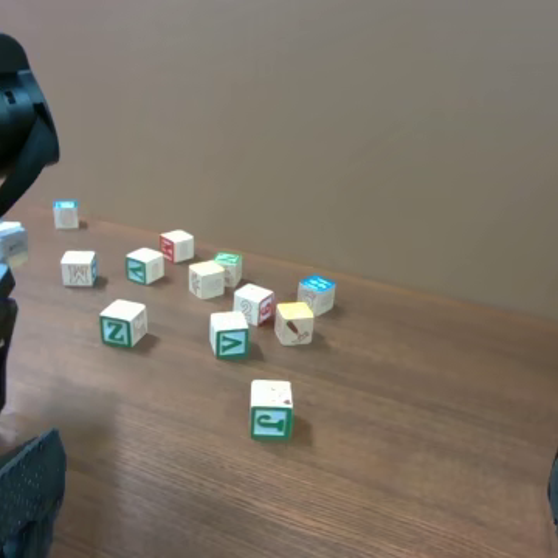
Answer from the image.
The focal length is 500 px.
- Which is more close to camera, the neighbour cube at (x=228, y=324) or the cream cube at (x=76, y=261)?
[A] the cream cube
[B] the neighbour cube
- B
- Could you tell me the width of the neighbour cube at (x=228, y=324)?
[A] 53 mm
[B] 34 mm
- B
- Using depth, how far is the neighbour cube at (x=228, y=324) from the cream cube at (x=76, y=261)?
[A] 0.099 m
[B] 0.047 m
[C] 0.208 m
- C
